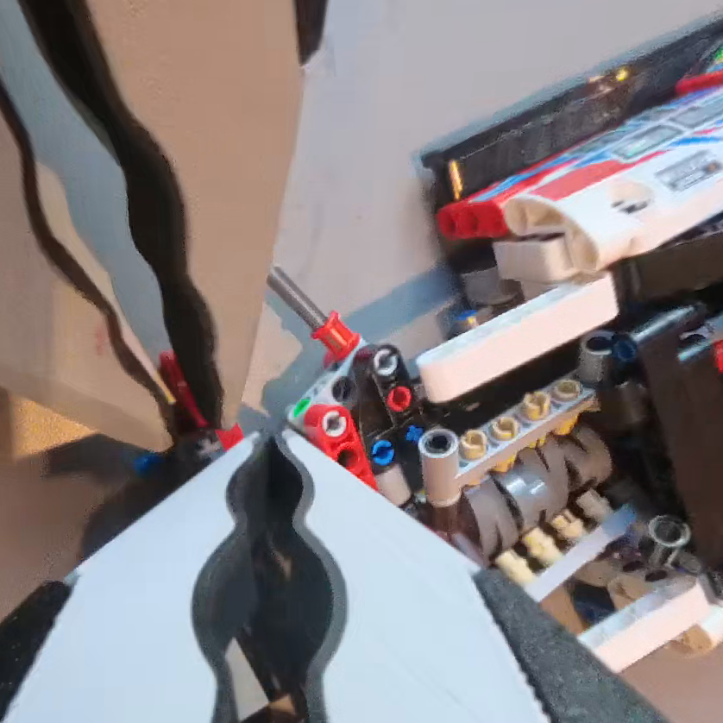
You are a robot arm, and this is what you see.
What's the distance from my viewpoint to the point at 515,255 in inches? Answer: 6.2in
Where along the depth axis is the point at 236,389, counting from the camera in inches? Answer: 4.7in
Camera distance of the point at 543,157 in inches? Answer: 7.1in
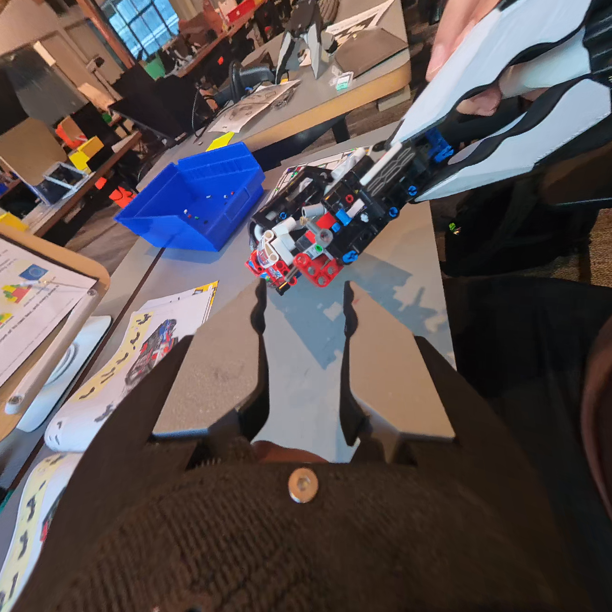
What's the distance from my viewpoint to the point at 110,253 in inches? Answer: 107.3in
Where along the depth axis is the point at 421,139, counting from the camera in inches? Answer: 5.6in
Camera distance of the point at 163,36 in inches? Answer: 187.0in
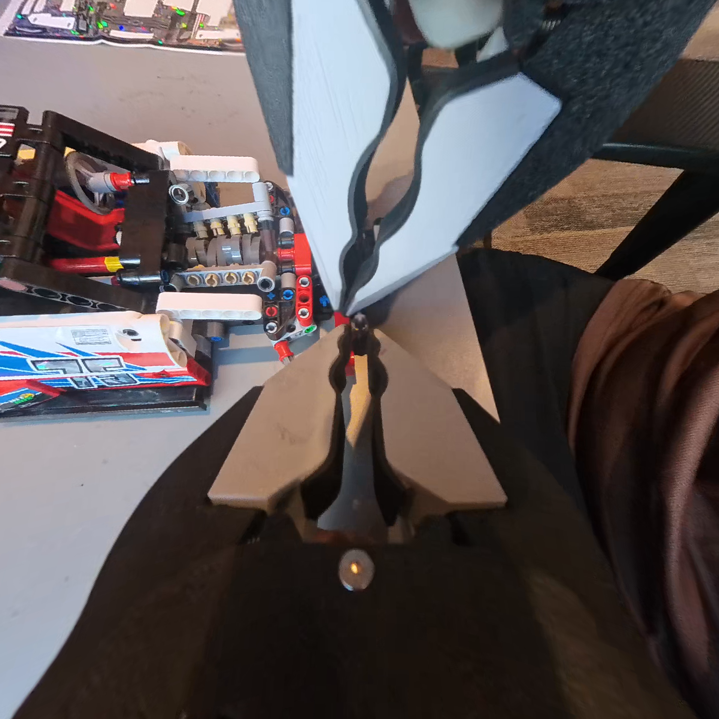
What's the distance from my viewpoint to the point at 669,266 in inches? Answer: 39.3in
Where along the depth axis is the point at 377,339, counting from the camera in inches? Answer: 4.7in
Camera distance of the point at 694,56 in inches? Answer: 52.5in
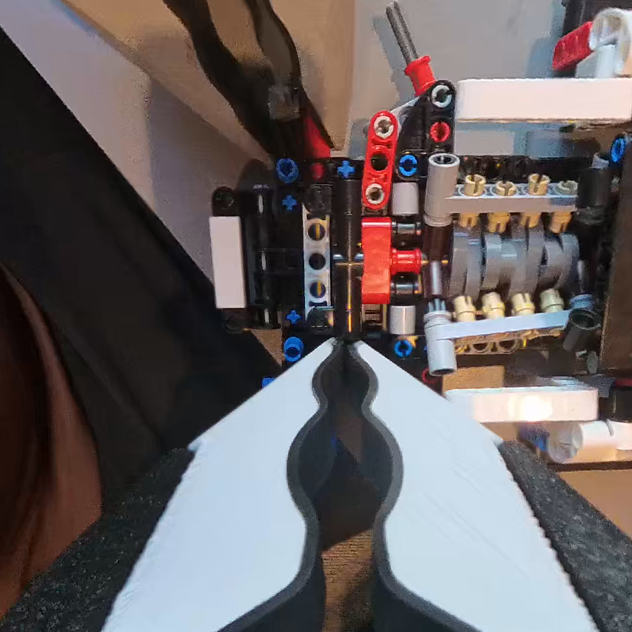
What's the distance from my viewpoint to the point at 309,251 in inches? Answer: 5.8in
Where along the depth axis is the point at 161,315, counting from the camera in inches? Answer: 10.4in
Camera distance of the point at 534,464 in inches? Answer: 3.4in
